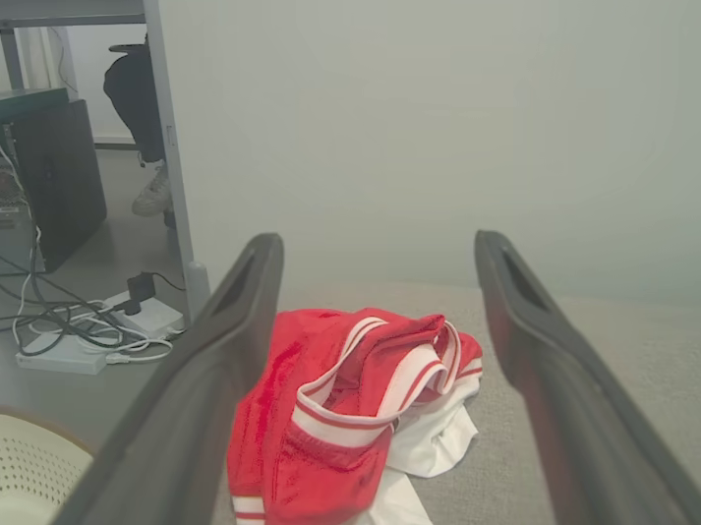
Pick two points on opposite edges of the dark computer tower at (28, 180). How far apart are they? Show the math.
Physical span: about 46.1 cm
Endpoints: (14, 118), (49, 271)
Span in pixels = sqrt((49 - 14)^2 + (271 - 118)^2) = 157 px
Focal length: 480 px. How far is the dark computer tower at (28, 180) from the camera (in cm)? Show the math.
Depth = focal length * physical span / span in pixels = 480 * 46.1 / 157 = 140.9 cm
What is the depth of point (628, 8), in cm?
67.9
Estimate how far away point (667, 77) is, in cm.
70.0
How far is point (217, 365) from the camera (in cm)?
7.3
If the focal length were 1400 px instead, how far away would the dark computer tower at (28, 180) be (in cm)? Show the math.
Depth = focal length * physical span / span in pixels = 1400 * 46.1 / 157 = 411.1 cm
